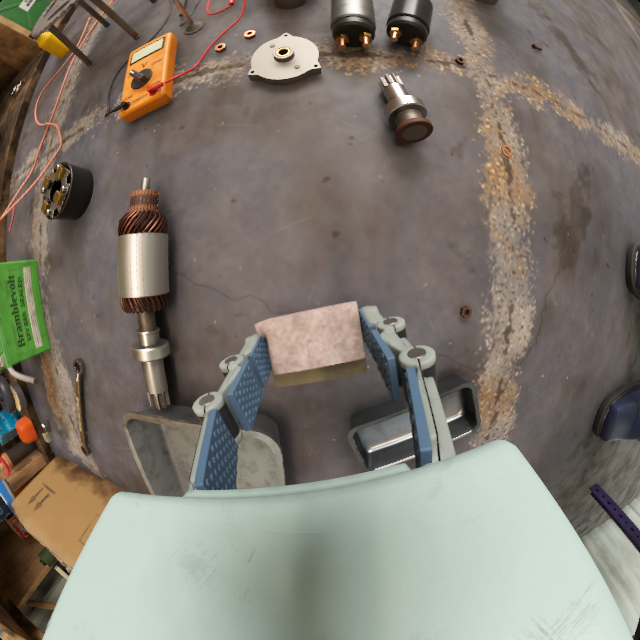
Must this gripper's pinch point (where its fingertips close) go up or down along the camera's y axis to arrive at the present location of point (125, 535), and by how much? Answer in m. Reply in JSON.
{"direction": "down", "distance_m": 0.026}

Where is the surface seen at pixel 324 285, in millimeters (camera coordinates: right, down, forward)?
(4, -32, 249)

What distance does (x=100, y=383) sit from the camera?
0.948 ft

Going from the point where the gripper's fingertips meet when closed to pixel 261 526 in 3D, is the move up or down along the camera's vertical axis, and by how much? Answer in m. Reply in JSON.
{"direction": "down", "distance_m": 0.016}

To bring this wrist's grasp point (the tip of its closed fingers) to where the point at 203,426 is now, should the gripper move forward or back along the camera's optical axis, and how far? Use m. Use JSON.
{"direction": "back", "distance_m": 0.072}

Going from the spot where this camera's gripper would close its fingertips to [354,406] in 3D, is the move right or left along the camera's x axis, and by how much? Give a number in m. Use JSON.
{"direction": "right", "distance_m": 0.040}

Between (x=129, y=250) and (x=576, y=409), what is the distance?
601mm

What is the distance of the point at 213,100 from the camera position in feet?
0.690

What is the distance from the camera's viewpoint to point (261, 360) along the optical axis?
0.552 ft

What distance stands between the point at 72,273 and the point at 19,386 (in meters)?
0.325

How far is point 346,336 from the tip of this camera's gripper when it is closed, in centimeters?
2.3

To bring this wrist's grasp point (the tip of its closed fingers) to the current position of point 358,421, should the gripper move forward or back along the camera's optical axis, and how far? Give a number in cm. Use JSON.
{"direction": "forward", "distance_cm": 8.1}

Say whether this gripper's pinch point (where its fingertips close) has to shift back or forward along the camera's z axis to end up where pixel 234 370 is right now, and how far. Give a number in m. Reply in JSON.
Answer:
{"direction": "back", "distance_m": 0.030}

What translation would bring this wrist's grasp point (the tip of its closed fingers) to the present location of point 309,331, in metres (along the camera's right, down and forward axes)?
(-0.003, -0.011, 0.004)

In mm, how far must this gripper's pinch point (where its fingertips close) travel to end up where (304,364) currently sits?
12

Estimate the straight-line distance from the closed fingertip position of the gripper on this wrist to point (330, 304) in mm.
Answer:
90

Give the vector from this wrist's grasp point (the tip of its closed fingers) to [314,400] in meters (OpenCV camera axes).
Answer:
(-0.002, 0.065, 0.104)

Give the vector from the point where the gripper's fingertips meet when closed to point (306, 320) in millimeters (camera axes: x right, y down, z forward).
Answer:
(-5, -18, 5)

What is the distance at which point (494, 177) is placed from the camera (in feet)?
0.708

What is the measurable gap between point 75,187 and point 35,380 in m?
0.376
